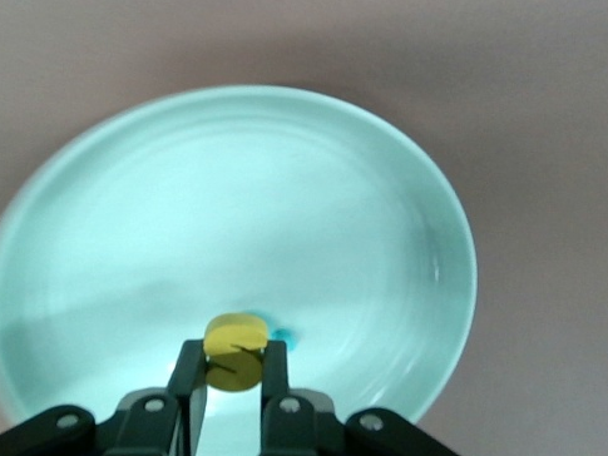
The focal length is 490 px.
Operator: Within the camera frame, is the yellow letter situated up or down from the green plate at (x=241, y=206)?
Robot: down
Operator: if the fingers only open to 0.04 metres, is the yellow letter narrow enough for them?
Robot: yes
